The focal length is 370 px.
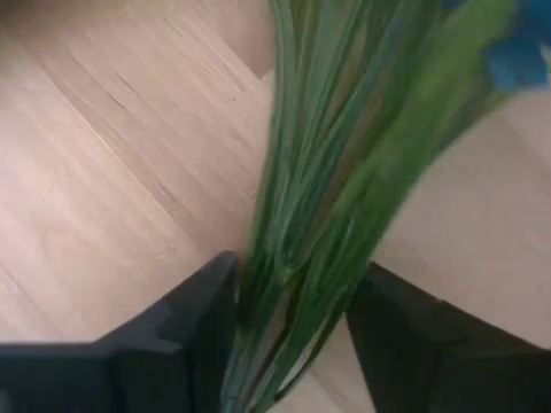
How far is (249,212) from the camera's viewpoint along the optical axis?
10.5 cm

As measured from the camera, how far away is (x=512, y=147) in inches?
4.28

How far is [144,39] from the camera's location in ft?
0.34

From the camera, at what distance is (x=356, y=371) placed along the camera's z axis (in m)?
0.11

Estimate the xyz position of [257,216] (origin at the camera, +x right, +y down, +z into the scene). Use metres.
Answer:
(-0.005, 0.003, 0.103)

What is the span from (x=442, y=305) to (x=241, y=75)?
0.08m

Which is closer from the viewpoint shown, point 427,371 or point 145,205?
point 427,371

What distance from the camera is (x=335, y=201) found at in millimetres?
97

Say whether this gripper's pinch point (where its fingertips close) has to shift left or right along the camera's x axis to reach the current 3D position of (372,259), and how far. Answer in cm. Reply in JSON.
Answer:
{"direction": "right", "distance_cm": 2.2}

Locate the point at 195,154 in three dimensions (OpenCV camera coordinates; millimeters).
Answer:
(-23, -15, 104)

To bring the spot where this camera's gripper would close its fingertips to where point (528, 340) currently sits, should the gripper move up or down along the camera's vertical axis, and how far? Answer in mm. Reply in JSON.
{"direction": "down", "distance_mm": 20}

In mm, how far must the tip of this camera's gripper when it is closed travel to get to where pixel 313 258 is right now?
15

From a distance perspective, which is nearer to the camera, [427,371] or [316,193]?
[427,371]

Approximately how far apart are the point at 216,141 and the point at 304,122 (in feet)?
0.08

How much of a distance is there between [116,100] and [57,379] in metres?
0.09

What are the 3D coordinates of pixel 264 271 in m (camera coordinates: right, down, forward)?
(-0.003, 0.017, 0.097)

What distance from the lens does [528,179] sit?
0.360ft

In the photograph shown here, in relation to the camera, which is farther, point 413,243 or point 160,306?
point 413,243

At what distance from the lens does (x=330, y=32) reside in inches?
3.91

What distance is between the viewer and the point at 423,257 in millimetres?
108

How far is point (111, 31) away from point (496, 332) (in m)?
0.12

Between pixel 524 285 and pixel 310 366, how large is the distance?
0.07 meters

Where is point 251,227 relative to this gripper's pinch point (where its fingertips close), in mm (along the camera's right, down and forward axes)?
(-11, -12, -5)

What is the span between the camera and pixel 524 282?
0.11 metres

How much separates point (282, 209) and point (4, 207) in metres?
0.08
